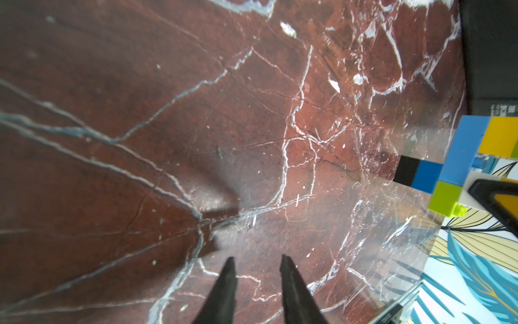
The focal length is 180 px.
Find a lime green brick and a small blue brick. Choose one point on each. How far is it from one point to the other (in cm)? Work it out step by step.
Lime green brick: pixel (443, 204), depth ≈ 18.4 cm
Small blue brick: pixel (429, 170), depth ≈ 19.8 cm
Gap across the image ≈ 3.2 cm
Depth gap = 19.8 - 18.4 = 1.4 cm
Total distance = √(gap across the image² + depth gap²) = √(3.2² + 1.4²) = 3.5 cm
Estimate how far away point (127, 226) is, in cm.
7.5
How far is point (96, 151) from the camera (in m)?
0.064
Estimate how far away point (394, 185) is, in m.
0.233
